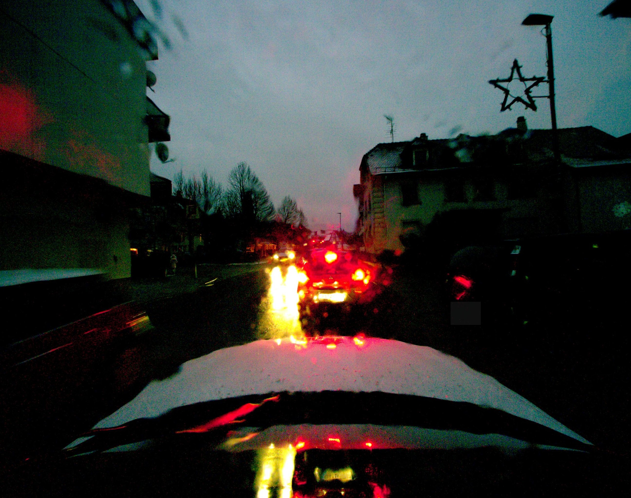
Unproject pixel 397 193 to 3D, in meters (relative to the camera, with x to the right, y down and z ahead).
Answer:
(5.61, -3.81, 17.00)

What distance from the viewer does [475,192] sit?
16540mm

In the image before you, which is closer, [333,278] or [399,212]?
[333,278]

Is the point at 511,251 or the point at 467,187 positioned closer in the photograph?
the point at 511,251

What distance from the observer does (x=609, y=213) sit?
14.5 m

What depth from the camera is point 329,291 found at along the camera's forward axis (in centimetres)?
520

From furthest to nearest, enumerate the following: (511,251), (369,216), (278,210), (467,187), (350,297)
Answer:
(278,210)
(369,216)
(467,187)
(350,297)
(511,251)

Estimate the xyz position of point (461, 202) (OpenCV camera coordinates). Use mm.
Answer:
(9967, -3134, 16618)

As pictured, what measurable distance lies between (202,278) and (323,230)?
52.1 m

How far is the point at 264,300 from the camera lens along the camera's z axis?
23.5 feet

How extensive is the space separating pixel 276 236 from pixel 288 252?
15.7 m

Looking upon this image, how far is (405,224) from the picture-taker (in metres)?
17.1

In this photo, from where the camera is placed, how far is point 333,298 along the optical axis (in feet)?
17.0

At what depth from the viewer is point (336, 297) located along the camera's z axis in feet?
17.0

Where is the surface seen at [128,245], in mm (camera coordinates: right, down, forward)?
(-7618, -97, 9409)

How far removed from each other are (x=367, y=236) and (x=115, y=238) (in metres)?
18.6

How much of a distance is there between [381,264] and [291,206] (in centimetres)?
3546

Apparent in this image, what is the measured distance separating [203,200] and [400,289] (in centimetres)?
1130

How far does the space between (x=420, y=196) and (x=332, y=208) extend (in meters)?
13.5

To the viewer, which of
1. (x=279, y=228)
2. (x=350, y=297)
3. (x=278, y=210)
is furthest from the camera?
(x=278, y=210)

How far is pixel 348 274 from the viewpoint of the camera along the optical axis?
5.37m

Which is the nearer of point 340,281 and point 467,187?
point 340,281

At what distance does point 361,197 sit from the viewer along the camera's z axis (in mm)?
24444
